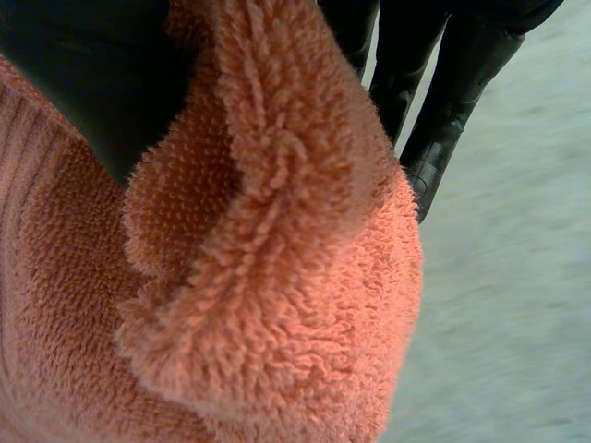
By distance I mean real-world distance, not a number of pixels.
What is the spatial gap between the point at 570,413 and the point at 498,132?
1.144ft

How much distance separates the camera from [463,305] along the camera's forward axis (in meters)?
0.454

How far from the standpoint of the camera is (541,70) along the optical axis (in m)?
0.476

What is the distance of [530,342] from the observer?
1.433ft

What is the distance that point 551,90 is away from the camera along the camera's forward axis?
47.1 cm

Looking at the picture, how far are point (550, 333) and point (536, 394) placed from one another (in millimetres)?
74

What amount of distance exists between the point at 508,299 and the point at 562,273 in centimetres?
7.2

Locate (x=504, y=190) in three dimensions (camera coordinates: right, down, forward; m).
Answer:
(0.273, -0.036, 0.464)

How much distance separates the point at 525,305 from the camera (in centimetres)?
44.3

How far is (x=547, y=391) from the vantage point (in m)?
0.427

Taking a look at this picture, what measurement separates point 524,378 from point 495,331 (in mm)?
62

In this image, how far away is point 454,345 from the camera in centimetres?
44.9

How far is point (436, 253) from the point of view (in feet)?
1.533

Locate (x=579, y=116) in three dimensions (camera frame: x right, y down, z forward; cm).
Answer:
(36.7, -13.0, 46.1)

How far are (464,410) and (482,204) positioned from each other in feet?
0.839

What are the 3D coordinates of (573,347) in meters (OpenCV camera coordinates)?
(0.335, 0.154, 0.429)

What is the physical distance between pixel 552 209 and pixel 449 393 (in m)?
0.263

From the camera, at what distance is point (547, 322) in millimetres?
437
